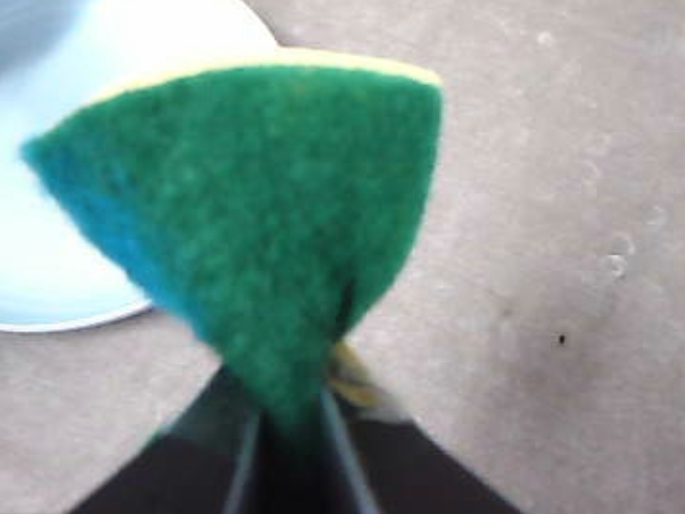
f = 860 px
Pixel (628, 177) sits 412mm from the camera.
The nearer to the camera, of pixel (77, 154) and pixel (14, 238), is pixel (77, 154).
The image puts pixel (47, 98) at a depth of 416mm.
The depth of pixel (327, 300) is 112mm.
